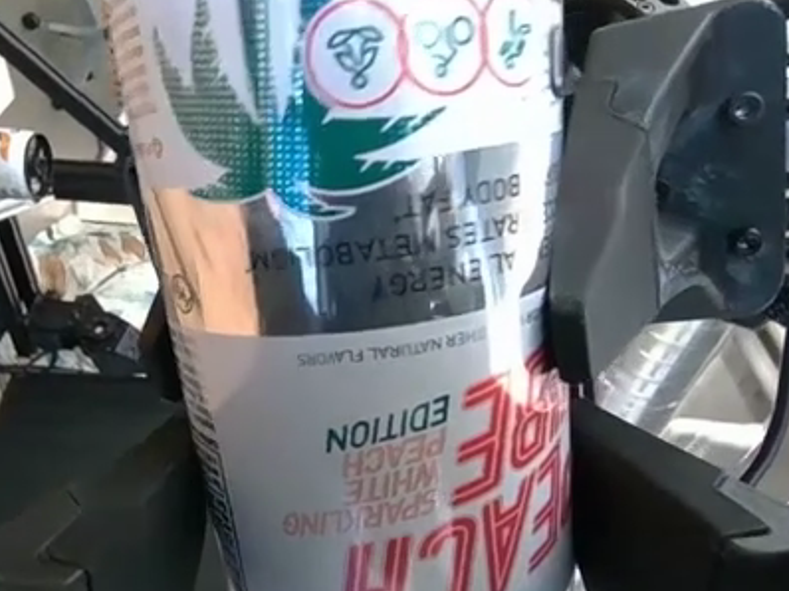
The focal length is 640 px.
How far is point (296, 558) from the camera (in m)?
0.079
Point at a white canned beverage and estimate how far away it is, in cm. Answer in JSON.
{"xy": [339, 96], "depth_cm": 6.3}
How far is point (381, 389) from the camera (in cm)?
7.2
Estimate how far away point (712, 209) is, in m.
0.122
